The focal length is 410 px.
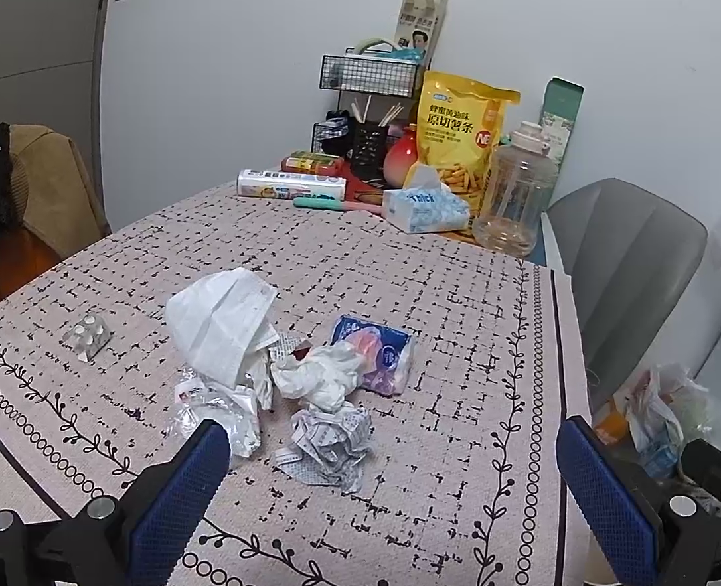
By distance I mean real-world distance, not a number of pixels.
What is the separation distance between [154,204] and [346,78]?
107.9cm

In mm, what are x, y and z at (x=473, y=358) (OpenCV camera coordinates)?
(119, 70, 419)

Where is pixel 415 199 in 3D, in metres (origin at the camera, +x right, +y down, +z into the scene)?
(0.091, -0.157, 0.667)

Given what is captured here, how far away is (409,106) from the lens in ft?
3.119

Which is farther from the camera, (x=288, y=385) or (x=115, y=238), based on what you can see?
(x=115, y=238)

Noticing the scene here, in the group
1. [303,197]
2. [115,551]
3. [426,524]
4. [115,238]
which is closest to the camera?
[115,551]

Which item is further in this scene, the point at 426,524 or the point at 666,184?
the point at 666,184

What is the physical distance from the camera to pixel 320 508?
0.827ft

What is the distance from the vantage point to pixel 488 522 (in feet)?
0.827

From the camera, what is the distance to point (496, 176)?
0.645 meters

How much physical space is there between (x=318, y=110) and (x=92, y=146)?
4.021 feet

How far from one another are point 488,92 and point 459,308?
0.496 meters

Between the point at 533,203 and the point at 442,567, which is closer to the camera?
the point at 442,567

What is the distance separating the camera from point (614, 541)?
0.067m

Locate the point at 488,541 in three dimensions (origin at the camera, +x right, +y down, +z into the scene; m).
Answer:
(0.088, 0.175, 0.239)

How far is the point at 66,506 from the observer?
205mm

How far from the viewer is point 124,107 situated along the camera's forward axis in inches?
56.27

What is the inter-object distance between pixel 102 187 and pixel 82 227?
136.4 cm

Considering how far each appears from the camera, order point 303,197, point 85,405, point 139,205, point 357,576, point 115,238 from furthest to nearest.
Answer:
point 139,205
point 303,197
point 115,238
point 85,405
point 357,576

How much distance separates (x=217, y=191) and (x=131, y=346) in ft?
1.540

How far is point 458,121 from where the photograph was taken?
776 mm

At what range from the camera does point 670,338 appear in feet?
3.431

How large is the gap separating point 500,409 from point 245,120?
1.263 m
